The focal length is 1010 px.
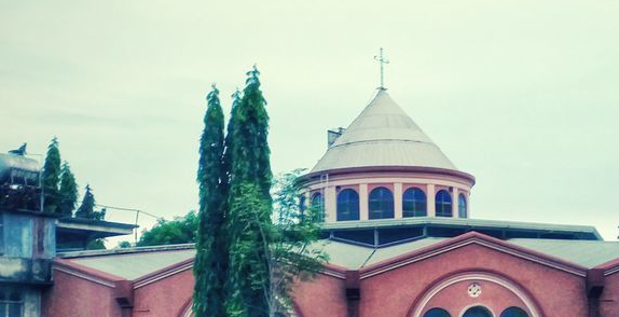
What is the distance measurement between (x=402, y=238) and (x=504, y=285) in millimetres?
6619

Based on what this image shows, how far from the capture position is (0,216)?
109 ft

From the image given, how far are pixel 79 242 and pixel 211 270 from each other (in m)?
13.8

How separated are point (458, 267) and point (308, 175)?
35.2 feet

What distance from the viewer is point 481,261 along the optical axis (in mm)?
30214

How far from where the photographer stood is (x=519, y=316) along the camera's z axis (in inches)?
1185

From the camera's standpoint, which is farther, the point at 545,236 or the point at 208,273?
the point at 545,236

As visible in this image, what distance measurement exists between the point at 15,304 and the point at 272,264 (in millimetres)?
11086

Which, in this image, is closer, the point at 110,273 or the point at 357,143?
the point at 110,273

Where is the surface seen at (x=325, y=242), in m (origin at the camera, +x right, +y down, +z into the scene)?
(0.53, 2.75, 33.27)

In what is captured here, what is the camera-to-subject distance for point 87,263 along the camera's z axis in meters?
33.9

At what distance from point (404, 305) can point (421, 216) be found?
302 inches

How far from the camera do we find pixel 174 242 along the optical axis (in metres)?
49.7

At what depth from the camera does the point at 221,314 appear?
27.2 meters

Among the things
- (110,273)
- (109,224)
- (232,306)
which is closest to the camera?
(232,306)

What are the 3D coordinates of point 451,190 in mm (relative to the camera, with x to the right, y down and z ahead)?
(5444, 1216, 38513)

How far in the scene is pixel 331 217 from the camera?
126ft

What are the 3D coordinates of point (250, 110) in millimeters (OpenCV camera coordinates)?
(-1500, -1245, 27038)

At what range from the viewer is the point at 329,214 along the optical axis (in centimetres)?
3849

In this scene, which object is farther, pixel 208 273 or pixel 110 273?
pixel 110 273

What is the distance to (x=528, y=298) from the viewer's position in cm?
3009

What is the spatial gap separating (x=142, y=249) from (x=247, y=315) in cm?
1163

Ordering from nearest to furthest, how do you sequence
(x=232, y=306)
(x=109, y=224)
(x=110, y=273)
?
(x=232, y=306)
(x=110, y=273)
(x=109, y=224)
